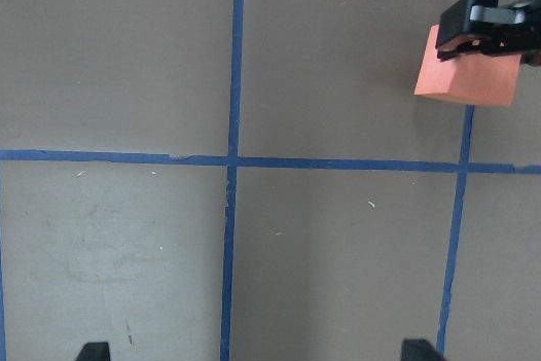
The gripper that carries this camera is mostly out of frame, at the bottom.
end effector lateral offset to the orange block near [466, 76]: right by 19.4 centimetres
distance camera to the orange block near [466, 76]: 41.4 centimetres
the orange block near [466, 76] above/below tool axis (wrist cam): up by 11.8 centimetres
